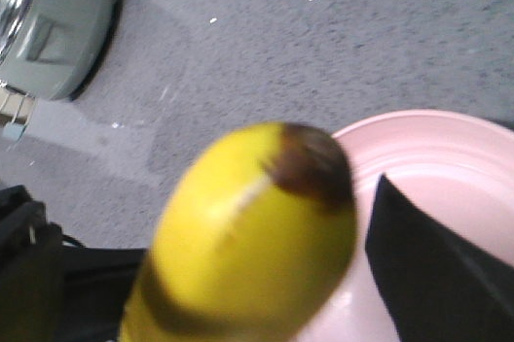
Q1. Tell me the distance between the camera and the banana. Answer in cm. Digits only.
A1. 9.2

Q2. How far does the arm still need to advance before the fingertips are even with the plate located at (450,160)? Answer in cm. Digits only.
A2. 12.2

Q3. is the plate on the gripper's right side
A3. yes

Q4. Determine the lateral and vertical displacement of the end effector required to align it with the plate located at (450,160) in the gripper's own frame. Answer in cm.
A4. right: 12.2 / down: 4.3

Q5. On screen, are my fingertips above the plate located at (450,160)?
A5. no

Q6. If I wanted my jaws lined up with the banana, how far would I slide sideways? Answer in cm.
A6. right: 0.7

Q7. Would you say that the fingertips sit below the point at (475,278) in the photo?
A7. no

